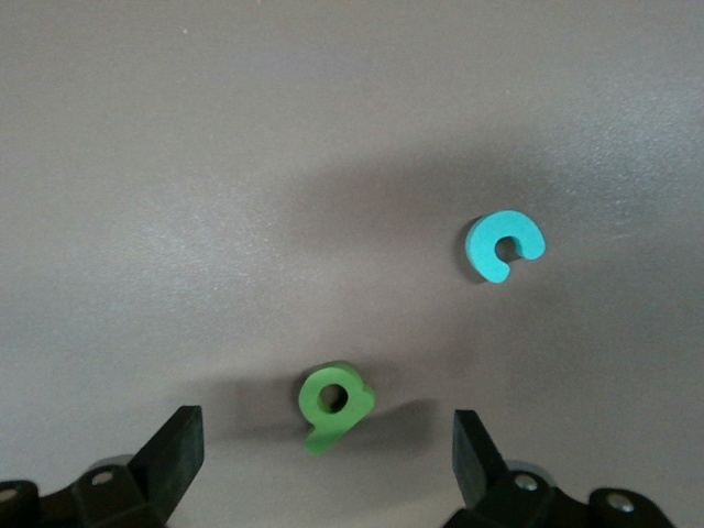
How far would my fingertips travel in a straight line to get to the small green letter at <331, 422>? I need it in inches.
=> 0.4
